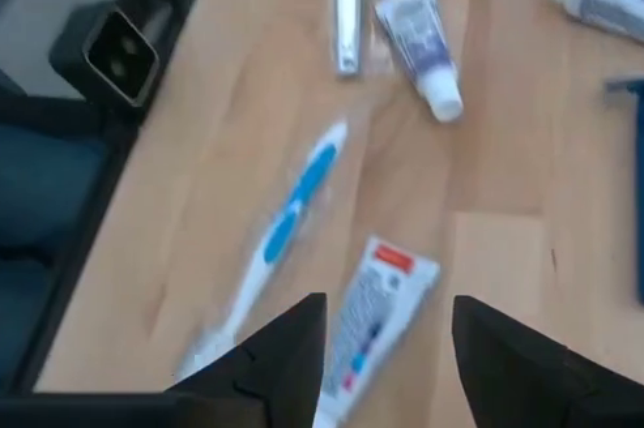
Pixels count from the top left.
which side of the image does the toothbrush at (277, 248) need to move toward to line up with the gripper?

Right

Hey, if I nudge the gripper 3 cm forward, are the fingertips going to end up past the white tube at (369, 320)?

No

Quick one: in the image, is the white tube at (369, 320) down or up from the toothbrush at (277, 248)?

Down

